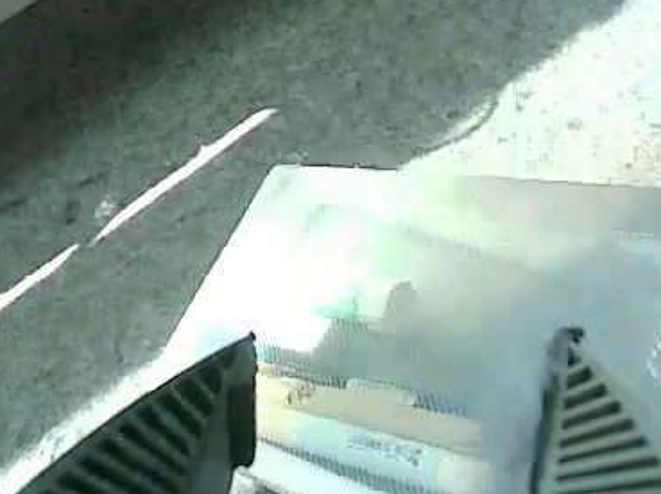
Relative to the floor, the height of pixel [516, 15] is 0.0 cm.
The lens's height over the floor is 31.1 cm.
